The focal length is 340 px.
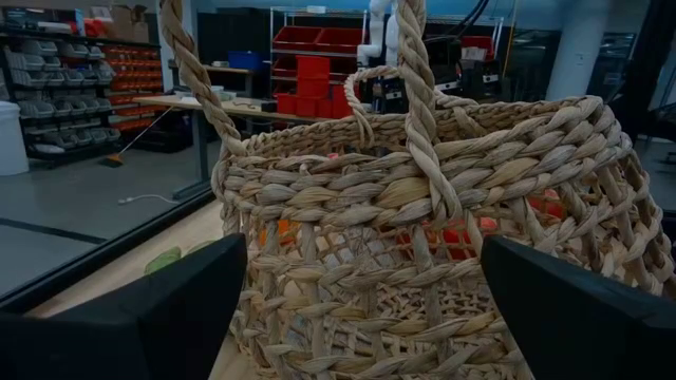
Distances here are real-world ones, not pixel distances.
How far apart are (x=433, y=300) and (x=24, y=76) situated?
4.07m

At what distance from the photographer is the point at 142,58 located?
3.86 meters

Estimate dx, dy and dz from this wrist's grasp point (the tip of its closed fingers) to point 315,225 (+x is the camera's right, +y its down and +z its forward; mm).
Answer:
(-21, -5, 38)

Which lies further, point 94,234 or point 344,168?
point 94,234

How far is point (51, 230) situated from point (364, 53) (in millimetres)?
2295

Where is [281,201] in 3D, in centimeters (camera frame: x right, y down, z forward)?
(-2.7, 0.3, 15.5)

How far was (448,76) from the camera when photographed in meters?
0.53

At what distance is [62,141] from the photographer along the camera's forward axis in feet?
10.69

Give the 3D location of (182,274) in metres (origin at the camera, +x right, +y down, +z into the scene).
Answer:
(-0.034, 0.017, 0.073)

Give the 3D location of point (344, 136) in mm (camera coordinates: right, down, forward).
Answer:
(4, -59, 354)

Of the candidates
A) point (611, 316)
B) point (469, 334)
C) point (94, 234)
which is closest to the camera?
point (611, 316)

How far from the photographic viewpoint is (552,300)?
0.254ft

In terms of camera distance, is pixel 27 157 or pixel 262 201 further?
pixel 27 157

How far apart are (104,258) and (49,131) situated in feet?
12.17

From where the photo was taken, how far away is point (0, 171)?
2798 millimetres

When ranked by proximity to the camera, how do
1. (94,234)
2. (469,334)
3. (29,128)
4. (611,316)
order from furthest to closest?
1. (29,128)
2. (94,234)
3. (469,334)
4. (611,316)

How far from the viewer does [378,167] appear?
0.14 metres

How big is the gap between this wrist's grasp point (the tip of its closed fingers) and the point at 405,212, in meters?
0.03

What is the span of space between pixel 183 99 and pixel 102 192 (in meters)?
1.05

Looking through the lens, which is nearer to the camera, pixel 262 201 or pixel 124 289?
pixel 124 289

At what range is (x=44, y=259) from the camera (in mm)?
1881

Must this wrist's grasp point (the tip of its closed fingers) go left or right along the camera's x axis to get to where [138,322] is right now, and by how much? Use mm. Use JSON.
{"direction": "left", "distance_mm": 43}

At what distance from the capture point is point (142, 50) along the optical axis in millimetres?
3853

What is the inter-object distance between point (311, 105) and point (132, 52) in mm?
2866

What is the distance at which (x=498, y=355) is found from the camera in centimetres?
13.6

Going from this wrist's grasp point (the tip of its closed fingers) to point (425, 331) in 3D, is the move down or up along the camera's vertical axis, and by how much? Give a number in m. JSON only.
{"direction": "down", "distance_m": 0.037}

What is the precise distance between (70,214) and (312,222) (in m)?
2.90
